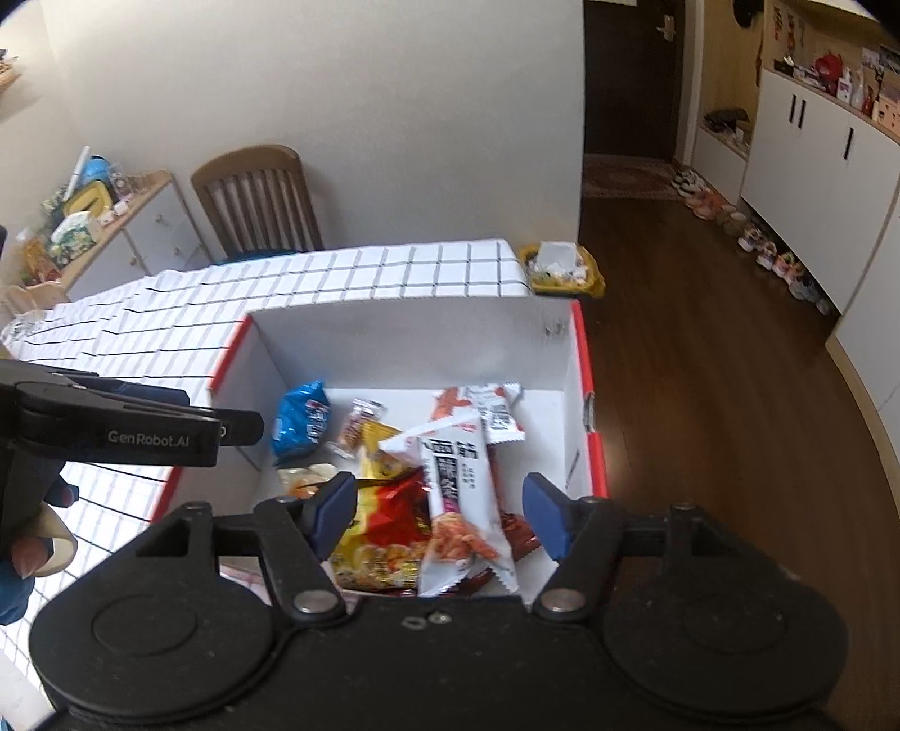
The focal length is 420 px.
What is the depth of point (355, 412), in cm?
38.6
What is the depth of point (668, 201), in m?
2.066
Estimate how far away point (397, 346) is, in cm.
36.3
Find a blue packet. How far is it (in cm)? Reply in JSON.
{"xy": [304, 409], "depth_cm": 35.2}
